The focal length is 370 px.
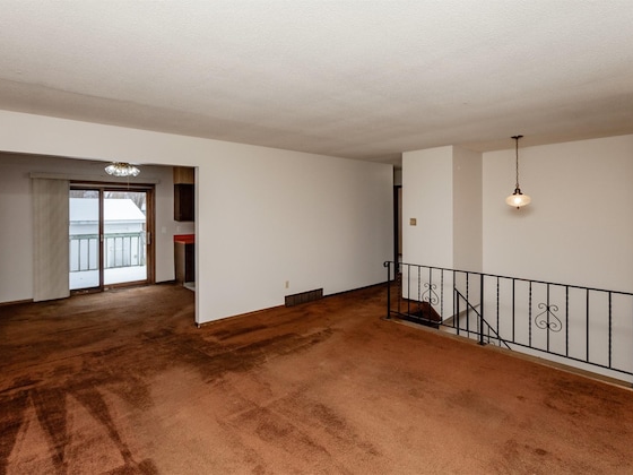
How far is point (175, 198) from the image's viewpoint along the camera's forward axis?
25.7 ft

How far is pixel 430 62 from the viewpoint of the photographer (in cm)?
256

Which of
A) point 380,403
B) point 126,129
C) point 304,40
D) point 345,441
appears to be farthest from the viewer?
point 126,129

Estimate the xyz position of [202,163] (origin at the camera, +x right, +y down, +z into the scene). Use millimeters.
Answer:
(-1563, -1016, 5045)

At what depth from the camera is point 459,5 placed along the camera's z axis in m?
1.85

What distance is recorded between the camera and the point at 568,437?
2.67 metres

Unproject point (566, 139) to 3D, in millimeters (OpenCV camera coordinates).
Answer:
(3494, -1370, 5392)

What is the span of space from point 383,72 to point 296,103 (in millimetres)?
985

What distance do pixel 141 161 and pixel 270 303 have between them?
113 inches

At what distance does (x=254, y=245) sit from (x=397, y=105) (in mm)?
3078

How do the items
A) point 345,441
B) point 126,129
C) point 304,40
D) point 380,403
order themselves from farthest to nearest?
point 126,129 > point 380,403 > point 345,441 > point 304,40

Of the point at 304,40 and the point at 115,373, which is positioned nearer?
the point at 304,40

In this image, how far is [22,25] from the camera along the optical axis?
6.41 feet

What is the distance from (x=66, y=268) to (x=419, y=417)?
6.53m

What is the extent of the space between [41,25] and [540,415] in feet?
13.8

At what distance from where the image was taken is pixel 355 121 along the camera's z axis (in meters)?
4.15

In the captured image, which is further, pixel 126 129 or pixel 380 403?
pixel 126 129

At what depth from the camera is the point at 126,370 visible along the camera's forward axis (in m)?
3.65

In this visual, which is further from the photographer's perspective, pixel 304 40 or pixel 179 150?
pixel 179 150

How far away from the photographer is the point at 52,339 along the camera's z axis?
4503mm

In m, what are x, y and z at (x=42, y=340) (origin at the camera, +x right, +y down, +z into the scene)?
(-3.38, 1.28, 4.45)

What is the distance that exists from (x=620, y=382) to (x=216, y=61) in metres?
4.35

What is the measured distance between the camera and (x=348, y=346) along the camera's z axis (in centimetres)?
440
